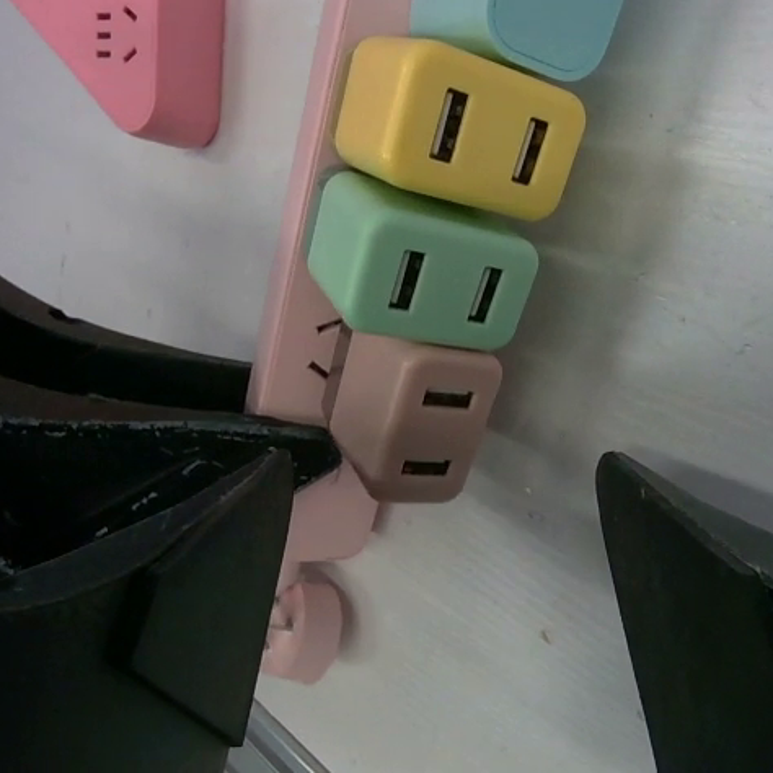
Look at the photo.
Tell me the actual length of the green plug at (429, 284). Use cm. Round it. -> roughly 5 centimetres
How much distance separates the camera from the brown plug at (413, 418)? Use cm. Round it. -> roughly 14 centimetres
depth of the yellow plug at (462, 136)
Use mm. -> roughly 118 millimetres
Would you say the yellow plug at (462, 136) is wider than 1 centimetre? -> yep
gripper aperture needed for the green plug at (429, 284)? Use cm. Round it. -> roughly 3 centimetres
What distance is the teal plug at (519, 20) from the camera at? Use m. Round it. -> roughly 0.12 metres
